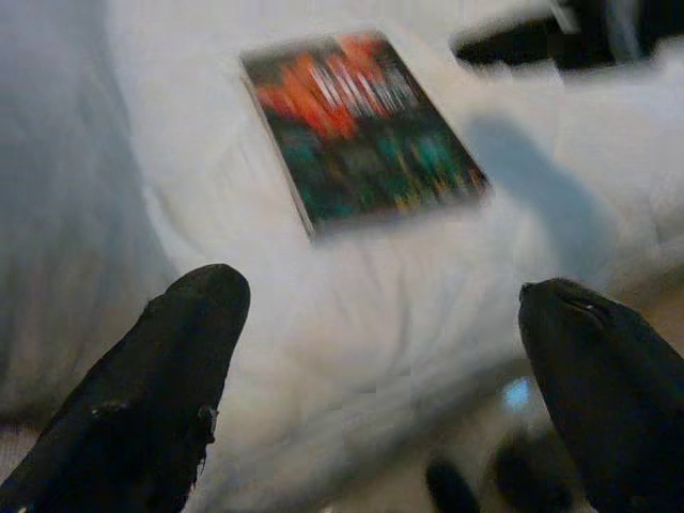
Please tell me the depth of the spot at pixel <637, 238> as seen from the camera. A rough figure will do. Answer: Measured from the camera, the spot at pixel <637, 238> is 42 cm away.
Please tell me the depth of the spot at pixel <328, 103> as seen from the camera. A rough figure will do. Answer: Measured from the camera, the spot at pixel <328, 103> is 36 cm away.
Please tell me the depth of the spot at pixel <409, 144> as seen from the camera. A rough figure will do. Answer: Measured from the camera, the spot at pixel <409, 144> is 35 cm away.
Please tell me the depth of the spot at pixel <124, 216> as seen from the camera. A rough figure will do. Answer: Measured from the camera, the spot at pixel <124, 216> is 29 cm away.
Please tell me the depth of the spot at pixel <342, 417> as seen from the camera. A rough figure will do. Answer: Measured from the camera, the spot at pixel <342, 417> is 30 cm away.
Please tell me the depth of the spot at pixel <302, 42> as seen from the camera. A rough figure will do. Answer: Measured from the camera, the spot at pixel <302, 42> is 45 cm away.
